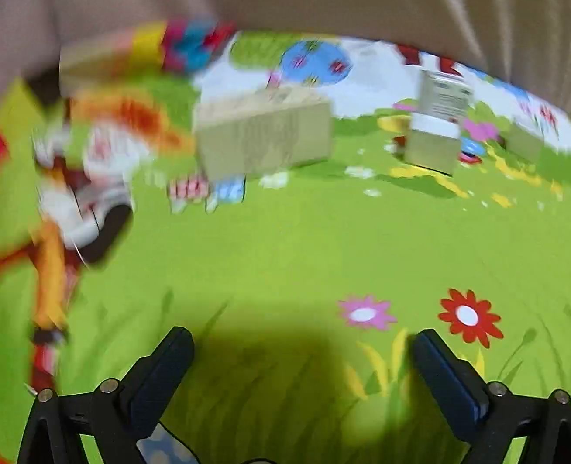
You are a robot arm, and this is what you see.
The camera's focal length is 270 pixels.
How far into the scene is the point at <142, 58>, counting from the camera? 8.9 inches
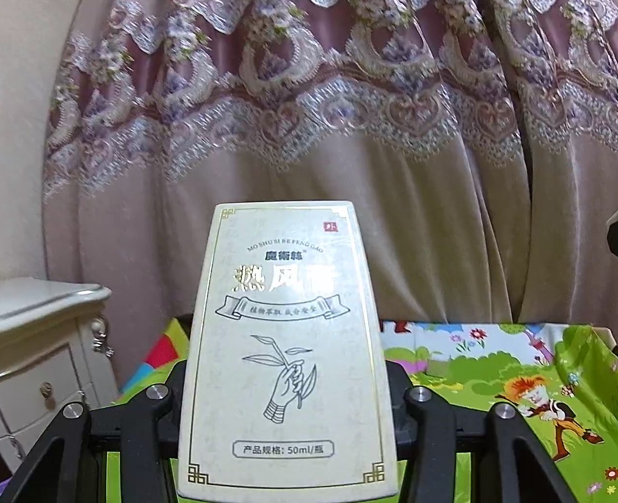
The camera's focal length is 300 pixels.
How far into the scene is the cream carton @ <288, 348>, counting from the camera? 2.9 inches
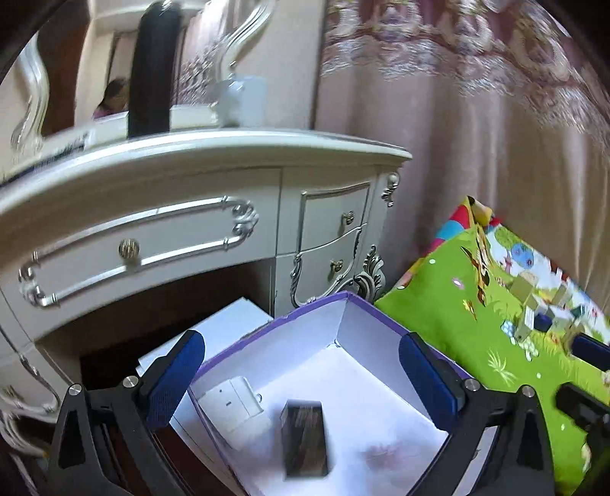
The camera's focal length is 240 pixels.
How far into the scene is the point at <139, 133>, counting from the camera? 8.6 inches
